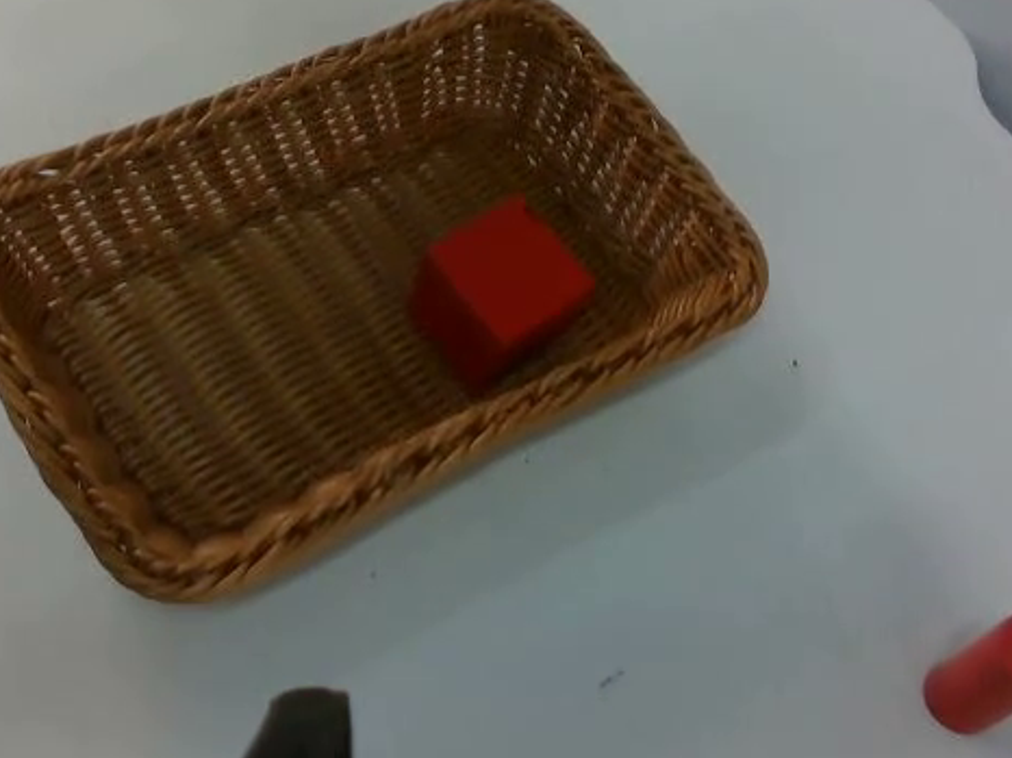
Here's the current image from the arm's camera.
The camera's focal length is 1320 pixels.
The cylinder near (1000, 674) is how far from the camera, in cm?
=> about 47.2 centimeters
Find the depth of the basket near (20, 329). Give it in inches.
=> about 19.6 inches
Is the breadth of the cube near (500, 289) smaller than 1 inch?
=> no
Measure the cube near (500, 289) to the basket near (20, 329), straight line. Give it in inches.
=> about 7.2 inches
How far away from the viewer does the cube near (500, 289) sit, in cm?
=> about 50.9 centimeters
